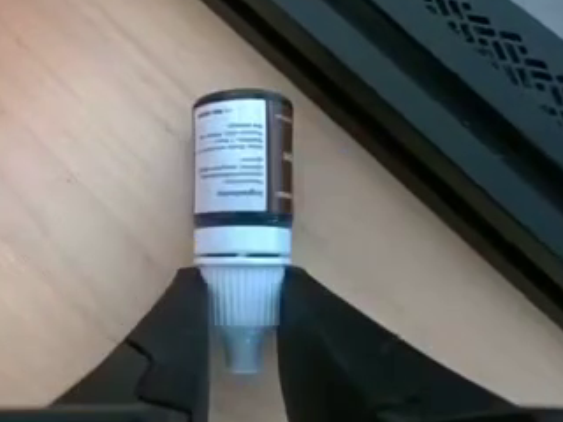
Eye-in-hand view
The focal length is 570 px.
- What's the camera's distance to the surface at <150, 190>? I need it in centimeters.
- 10.5 cm or so.
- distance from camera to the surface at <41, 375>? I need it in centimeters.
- I'd say 9.6 cm.
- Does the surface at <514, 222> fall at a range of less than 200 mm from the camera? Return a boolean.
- true
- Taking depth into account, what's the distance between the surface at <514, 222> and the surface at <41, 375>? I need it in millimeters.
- I get 87 mm.
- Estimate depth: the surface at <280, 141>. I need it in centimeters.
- I'd say 9.9 cm.
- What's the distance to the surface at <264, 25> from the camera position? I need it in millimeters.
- I'd estimate 109 mm.
